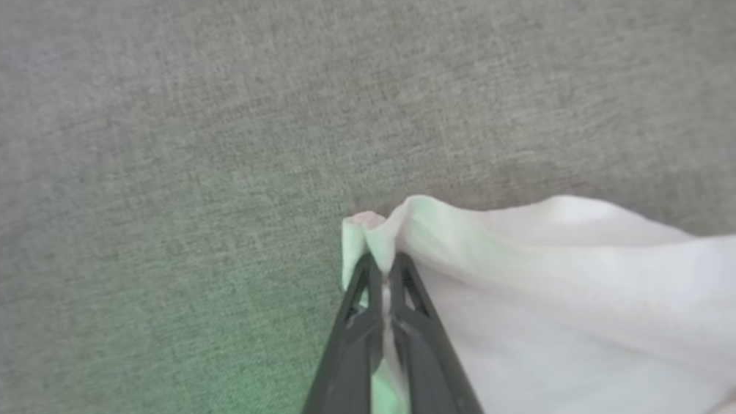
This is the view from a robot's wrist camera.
Q1. Let me know the depth of point <330, 37>.
A1. Measured from the camera, point <330, 37> is 11.3 cm away.

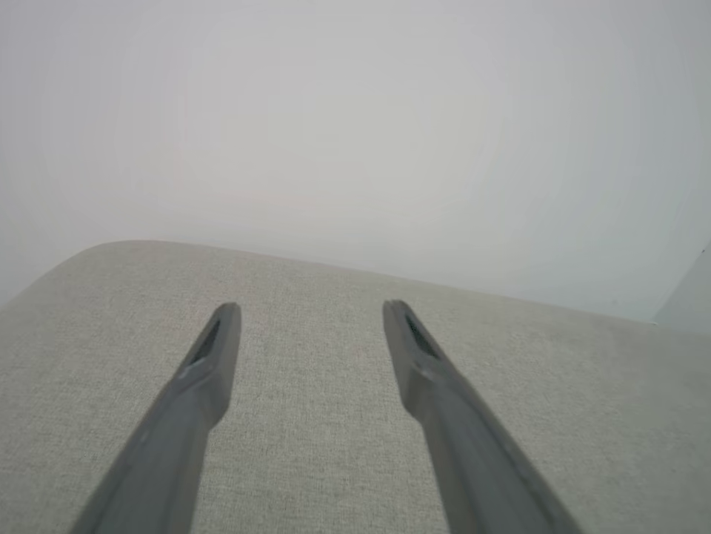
Q2. Let me know the depth of point <465, 127>.
A2. Measured from the camera, point <465, 127> is 56.2 cm away.

